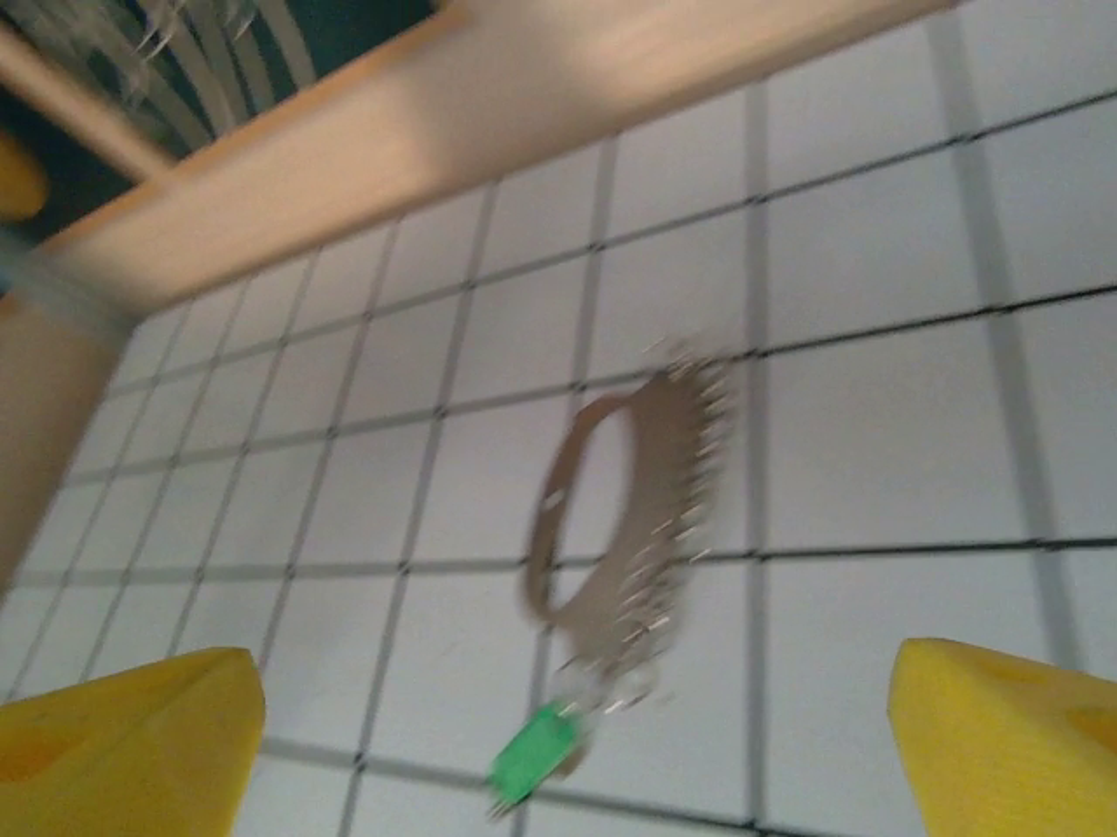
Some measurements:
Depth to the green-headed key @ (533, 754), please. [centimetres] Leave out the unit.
29.5

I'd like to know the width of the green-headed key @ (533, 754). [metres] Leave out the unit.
0.023

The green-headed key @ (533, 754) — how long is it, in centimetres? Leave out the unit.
5.0

